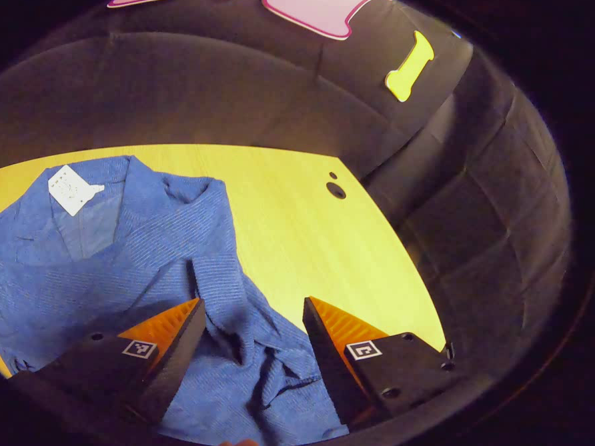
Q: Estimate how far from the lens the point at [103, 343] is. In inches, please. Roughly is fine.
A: approximately 2 inches
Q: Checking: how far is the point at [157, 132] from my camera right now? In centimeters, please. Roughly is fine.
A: approximately 23 centimeters
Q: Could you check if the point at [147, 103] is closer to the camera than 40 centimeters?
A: yes
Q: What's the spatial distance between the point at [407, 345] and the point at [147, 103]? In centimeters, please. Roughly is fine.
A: approximately 34 centimeters
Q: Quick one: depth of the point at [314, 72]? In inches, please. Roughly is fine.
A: approximately 10 inches
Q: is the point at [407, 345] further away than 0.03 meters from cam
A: yes
